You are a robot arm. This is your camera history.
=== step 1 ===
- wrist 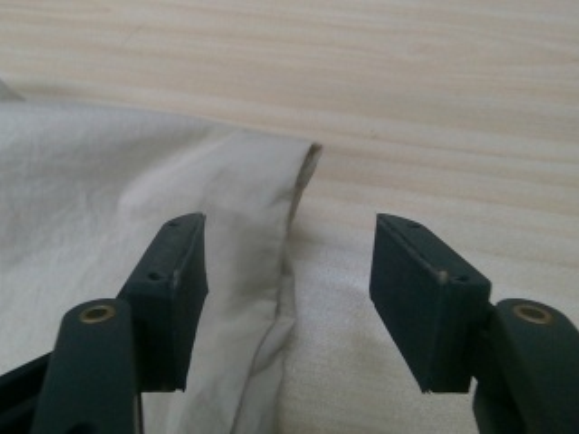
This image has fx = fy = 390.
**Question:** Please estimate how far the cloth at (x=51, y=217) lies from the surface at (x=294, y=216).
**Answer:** 83 mm

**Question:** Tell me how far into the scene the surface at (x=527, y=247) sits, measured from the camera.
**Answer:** 142 mm

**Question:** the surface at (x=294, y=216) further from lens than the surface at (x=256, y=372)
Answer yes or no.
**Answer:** Yes

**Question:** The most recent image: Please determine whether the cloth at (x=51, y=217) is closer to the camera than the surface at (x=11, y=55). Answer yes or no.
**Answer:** Yes

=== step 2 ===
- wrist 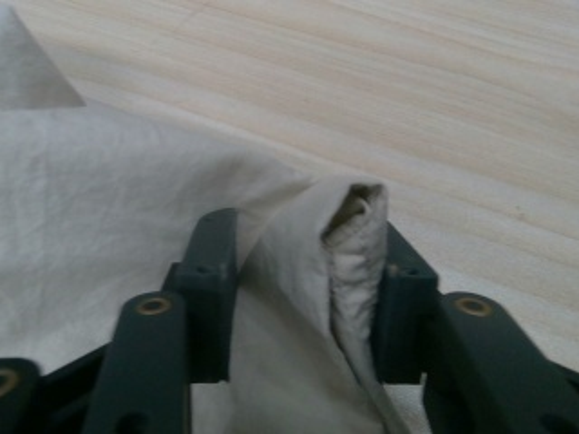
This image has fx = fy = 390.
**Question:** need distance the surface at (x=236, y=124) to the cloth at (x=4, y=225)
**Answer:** 74 mm

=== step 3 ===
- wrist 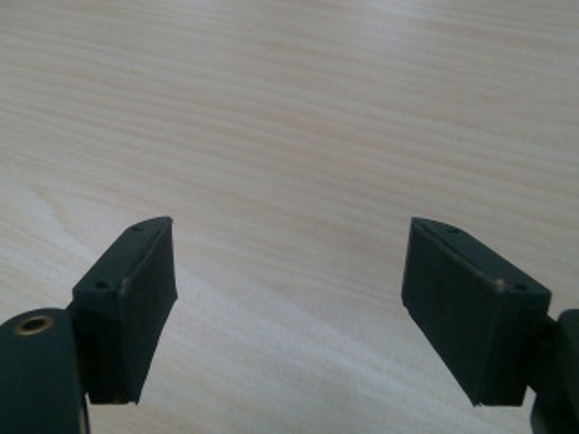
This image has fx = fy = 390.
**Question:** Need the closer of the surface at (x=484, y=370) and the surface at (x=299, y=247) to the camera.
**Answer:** The surface at (x=484, y=370)

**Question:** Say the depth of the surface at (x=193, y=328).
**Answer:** 160 mm

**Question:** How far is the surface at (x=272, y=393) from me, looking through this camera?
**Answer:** 148 mm

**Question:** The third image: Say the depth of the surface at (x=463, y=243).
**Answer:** 88 mm

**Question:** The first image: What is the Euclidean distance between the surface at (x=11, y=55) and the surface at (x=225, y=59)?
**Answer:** 116 mm

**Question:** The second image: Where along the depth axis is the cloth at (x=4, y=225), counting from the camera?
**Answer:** 93 mm

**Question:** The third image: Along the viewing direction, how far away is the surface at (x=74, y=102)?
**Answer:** 232 mm

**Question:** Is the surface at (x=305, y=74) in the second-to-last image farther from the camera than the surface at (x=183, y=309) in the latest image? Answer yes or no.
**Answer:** No

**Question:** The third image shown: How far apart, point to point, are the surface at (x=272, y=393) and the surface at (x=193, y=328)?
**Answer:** 41 mm

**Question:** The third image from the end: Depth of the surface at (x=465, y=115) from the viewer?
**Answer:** 165 mm

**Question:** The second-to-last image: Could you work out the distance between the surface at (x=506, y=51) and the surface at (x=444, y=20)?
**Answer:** 24 mm

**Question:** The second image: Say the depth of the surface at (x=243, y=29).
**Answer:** 146 mm

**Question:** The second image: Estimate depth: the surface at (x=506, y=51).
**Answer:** 145 mm

